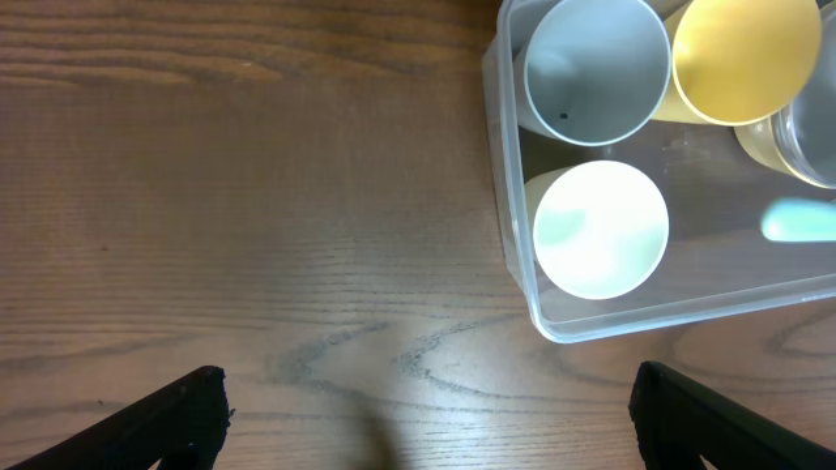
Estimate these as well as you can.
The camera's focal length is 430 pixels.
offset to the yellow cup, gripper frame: right: 18.2 cm, up: 6.7 cm, forward: 18.7 cm
